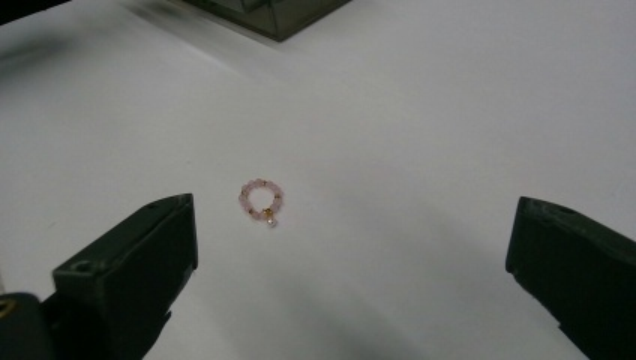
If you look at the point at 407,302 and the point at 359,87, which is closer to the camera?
the point at 407,302

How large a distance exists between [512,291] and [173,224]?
0.473ft

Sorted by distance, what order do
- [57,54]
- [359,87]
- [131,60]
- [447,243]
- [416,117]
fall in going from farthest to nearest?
[57,54] → [131,60] → [359,87] → [416,117] → [447,243]

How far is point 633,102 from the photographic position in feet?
0.661

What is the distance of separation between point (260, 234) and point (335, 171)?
0.059m

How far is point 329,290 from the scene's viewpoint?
0.511 feet

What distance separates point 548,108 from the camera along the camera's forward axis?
0.208m

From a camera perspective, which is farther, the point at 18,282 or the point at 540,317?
the point at 18,282

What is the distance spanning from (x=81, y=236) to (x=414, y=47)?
0.910 ft

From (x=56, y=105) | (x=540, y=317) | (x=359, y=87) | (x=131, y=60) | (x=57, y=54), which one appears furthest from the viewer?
(x=57, y=54)

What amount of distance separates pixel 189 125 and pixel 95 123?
87 mm

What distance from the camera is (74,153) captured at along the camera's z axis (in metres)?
0.245

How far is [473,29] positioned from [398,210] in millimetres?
198

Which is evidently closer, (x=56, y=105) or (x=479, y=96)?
(x=479, y=96)

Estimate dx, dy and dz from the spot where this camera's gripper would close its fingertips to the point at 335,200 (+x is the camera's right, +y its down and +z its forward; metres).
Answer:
(0.001, 0.005, 0.075)

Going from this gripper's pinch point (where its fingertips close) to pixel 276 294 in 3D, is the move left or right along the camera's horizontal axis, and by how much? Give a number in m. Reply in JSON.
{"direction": "left", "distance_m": 0.029}

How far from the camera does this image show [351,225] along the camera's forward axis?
0.175 meters

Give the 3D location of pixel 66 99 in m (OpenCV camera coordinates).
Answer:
(-0.228, -0.073, 0.294)

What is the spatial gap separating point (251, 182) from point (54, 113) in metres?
0.213

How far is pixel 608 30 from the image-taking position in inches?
9.87

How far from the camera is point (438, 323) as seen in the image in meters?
0.140

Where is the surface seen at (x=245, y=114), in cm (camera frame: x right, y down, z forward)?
(-5.5, -4.9, 24.7)

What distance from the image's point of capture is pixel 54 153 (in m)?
0.249

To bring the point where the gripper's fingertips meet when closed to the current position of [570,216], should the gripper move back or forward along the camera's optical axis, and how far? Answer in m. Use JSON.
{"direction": "back", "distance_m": 0.041}

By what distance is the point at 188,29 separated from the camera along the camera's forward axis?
1.148 feet

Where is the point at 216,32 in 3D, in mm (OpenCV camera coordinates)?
(-104, -153, 336)

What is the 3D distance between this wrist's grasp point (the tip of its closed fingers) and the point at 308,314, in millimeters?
68
